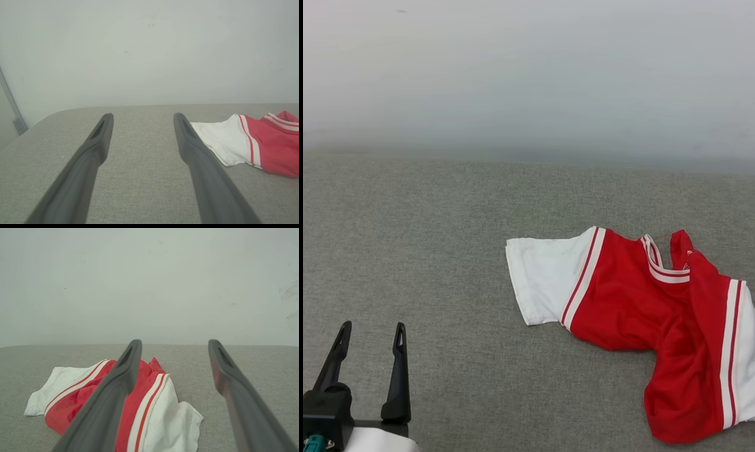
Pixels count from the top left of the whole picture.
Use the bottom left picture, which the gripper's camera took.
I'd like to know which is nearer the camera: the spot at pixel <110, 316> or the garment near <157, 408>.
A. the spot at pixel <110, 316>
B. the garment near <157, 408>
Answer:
B. the garment near <157, 408>
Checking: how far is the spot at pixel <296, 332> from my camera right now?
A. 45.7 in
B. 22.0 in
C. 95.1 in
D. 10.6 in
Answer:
B. 22.0 in
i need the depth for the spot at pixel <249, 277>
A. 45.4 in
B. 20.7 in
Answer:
B. 20.7 in
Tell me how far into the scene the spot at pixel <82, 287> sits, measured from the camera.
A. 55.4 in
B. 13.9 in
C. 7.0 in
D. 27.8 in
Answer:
D. 27.8 in
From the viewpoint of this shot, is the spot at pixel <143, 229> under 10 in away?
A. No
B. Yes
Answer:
A. No
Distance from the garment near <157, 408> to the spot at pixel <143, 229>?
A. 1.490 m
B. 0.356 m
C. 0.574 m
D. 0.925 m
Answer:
C. 0.574 m
